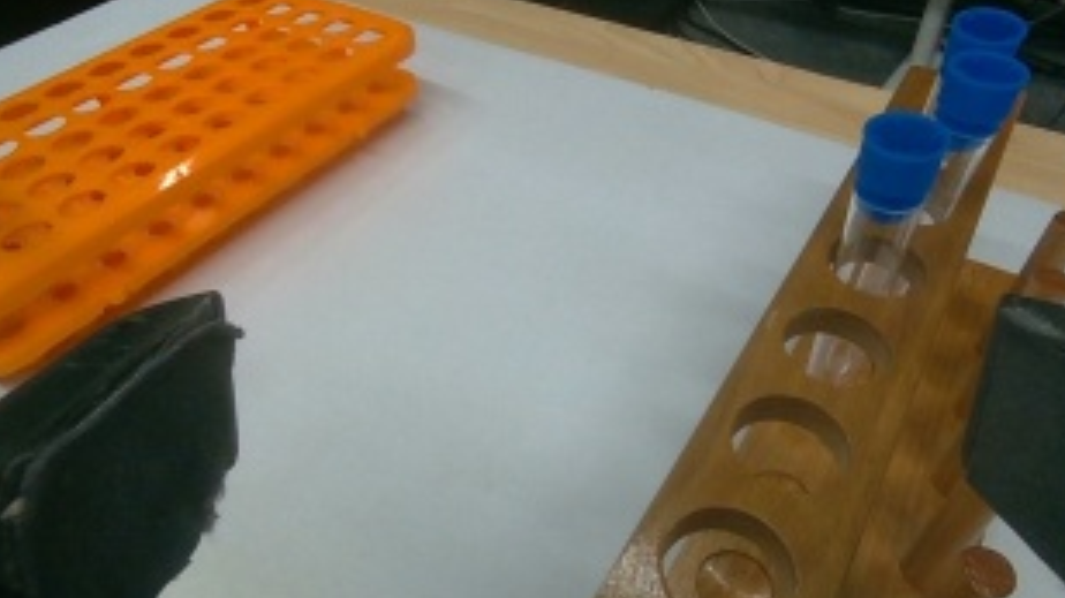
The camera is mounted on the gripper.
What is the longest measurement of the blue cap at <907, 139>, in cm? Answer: Somewhere around 2.1 centimeters.
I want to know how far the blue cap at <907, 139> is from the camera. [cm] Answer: 15.4 centimeters from the camera.
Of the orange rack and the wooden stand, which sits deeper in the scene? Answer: The orange rack lies farther out.
